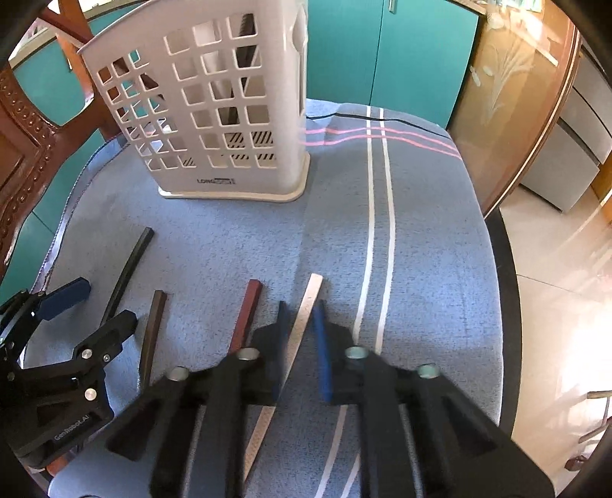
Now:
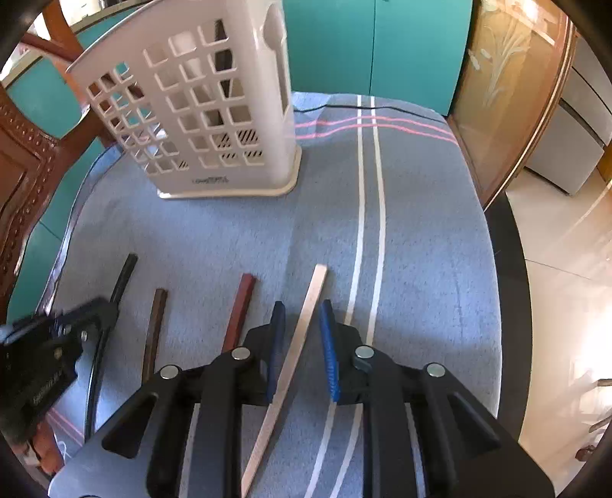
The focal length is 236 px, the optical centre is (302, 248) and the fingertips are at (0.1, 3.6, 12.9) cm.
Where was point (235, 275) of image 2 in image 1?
[241, 281]
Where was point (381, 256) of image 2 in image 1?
[390, 266]
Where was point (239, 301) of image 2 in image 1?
[246, 307]
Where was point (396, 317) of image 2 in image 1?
[404, 328]
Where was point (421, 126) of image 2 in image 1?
[428, 140]
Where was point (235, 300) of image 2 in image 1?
[241, 306]
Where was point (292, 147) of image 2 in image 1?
[302, 153]
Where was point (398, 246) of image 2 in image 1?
[407, 257]
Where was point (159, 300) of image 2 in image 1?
[158, 303]
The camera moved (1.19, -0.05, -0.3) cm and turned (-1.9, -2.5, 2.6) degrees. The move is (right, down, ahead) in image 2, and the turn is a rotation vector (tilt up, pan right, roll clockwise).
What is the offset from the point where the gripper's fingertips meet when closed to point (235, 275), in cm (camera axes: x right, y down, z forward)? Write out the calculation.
Match in image 1: (241, 281)
Lens distortion: small
Corrected for the turn = (241, 281) rotated by (1.9, 2.5, -2.6) degrees = (253, 275)
Shift in x = 253 - 235 = 18 px
Pixels from centre = 253 - 302 = -49 px
Depth = (focal length * move right - pixels from centre * move ahead) / shift = (236 * 1.19 - (-49) * (-0.3)) / 18 = (280.84 - 14.7) / 18 = 266.14 / 18 = 14.8 cm
Right of the camera = (x - centre x) * depth / focal length = (235 - 302) * 14.8 / 236 = -4.2 cm
Down from the camera = (y - centre y) * depth / focal length = (275 - 248) * 14.8 / 236 = 1.7 cm
Offset = (right, down, depth) - fingertips = (-4.2, 1.7, 14.8) - (0.1, 3.6, 12.9) = (-4.3, -1.9, 1.9) cm
Between the fingers? no
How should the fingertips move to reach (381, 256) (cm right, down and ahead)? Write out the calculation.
Match in image 1: (390, 266)
Lens distortion: too large to triangulate
Depth ~ 13.6 cm
Right of the camera ~ 4.7 cm
Down from the camera ~ 0.4 cm
Offset = (right, down, depth) - fingertips = (4.7, 0.4, 13.6) - (0.1, 3.6, 12.9) = (4.6, -3.2, 0.7) cm
Between the fingers? no
